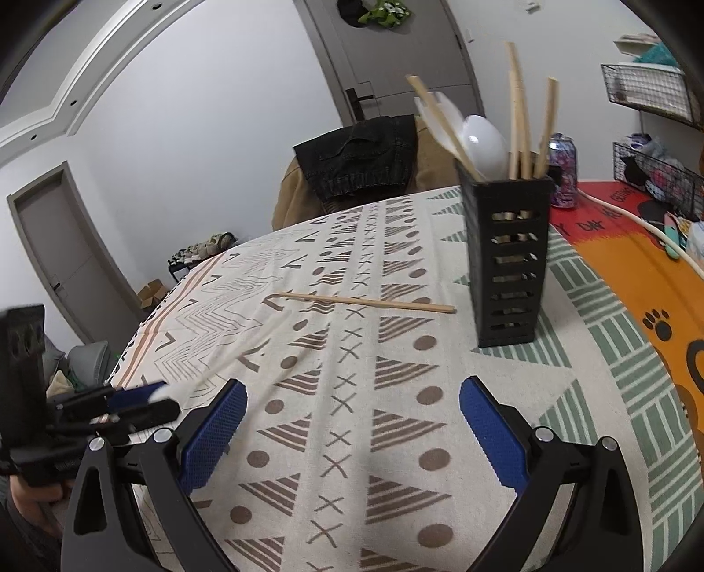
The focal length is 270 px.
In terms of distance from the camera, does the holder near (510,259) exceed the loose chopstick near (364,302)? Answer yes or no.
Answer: No
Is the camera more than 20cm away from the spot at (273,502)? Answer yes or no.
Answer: No
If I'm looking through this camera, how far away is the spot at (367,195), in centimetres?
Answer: Close to 56.7cm.
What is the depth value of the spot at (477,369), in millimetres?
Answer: I'd say 171mm.
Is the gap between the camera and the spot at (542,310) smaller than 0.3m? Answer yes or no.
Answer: Yes
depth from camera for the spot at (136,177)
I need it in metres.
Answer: Maybe 1.507m.
